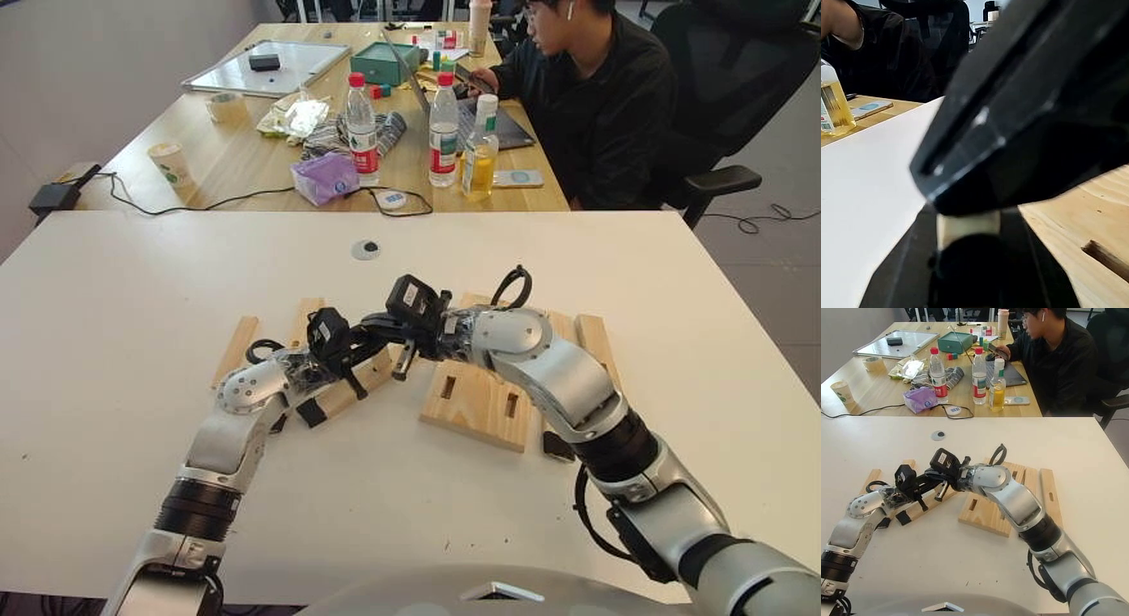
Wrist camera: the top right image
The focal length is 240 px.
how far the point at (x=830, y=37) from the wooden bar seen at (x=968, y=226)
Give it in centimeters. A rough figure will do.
About 103 cm.
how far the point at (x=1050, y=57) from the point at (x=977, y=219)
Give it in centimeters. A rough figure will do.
About 4 cm.
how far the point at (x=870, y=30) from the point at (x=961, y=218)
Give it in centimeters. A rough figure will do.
About 100 cm.
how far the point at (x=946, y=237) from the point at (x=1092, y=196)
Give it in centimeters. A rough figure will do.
About 15 cm.
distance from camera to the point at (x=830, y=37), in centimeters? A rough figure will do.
87 cm.
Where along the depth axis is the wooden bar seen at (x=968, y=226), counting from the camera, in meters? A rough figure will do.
0.06 m from the camera.
